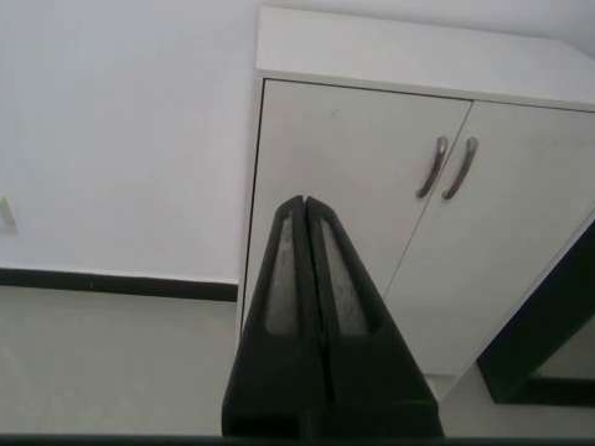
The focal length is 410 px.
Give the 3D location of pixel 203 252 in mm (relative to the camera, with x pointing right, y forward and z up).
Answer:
(-227, 964, -70)

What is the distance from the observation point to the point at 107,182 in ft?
2.689

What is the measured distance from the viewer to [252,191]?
19.71 inches

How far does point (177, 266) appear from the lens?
0.991 meters

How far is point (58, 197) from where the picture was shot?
83.6 cm

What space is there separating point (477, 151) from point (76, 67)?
64.4 cm

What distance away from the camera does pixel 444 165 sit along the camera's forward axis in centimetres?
51.6

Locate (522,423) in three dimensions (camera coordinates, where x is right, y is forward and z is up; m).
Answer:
(0.523, 0.968, -0.468)

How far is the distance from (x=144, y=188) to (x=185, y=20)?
351 millimetres

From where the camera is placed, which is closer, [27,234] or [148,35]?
[148,35]

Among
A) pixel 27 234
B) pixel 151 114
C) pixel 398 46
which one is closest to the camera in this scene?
pixel 398 46

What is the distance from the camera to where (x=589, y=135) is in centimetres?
50.9

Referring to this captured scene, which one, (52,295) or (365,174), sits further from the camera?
(52,295)

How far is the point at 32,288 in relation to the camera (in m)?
0.993

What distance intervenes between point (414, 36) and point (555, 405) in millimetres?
942

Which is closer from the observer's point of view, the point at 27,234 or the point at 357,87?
the point at 357,87

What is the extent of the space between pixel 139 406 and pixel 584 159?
2.961 feet

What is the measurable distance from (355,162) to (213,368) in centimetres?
65.2

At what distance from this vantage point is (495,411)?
0.976 metres

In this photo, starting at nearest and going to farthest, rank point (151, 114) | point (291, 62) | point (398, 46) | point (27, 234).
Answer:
1. point (291, 62)
2. point (398, 46)
3. point (151, 114)
4. point (27, 234)

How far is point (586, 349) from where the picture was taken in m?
0.843

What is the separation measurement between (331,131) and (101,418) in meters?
0.766

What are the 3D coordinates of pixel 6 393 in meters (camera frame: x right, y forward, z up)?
(-0.624, 0.819, -0.366)
